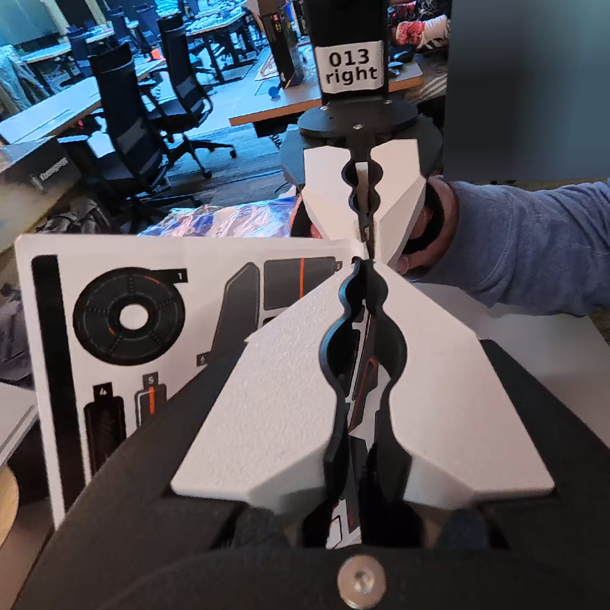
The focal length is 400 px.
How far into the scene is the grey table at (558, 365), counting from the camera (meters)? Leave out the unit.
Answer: 0.383
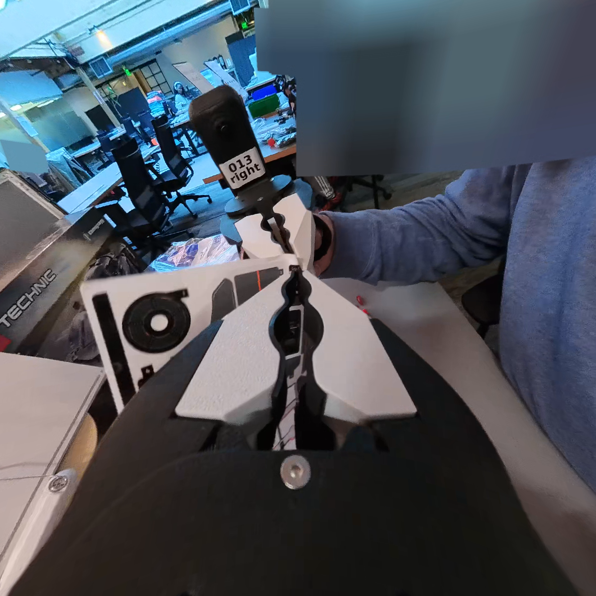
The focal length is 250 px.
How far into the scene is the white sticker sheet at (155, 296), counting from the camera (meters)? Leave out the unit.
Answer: 0.114
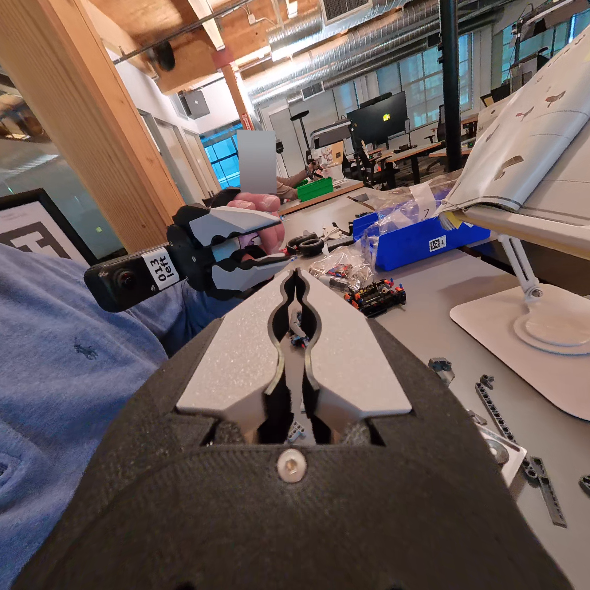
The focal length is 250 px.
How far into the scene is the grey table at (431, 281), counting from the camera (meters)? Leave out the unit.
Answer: 0.534
